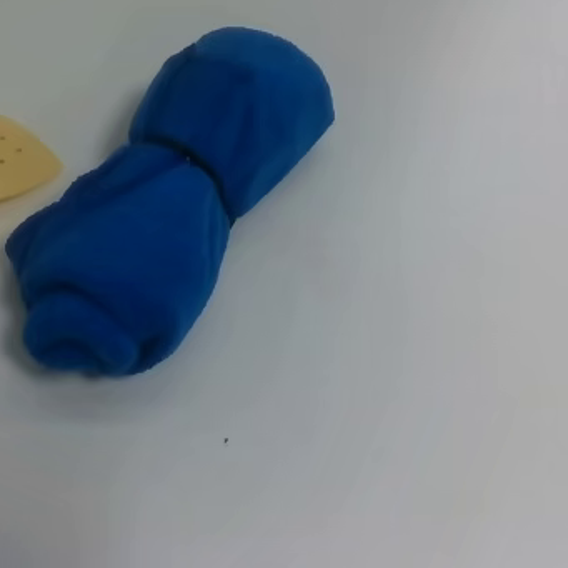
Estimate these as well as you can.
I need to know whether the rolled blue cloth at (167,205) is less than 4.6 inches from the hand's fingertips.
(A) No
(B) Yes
A
